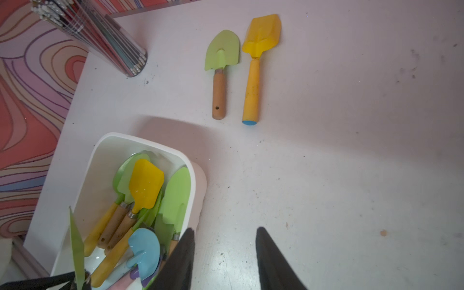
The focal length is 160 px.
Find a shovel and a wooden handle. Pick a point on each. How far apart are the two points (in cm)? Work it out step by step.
Shovel: at (223, 50), depth ~ 32.1 cm
Wooden handle: at (220, 76), depth ~ 30.3 cm
Difference across the image ~ 5.6 cm
Depth difference = 32.1 - 30.3 = 1.8 cm
Straight-line distance = sqrt(difference across the image**2 + depth difference**2) = sqrt(5.6**2 + 1.8**2) = 5.9 cm
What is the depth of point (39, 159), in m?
0.525
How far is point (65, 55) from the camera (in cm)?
53.8
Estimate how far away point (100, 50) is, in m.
0.357
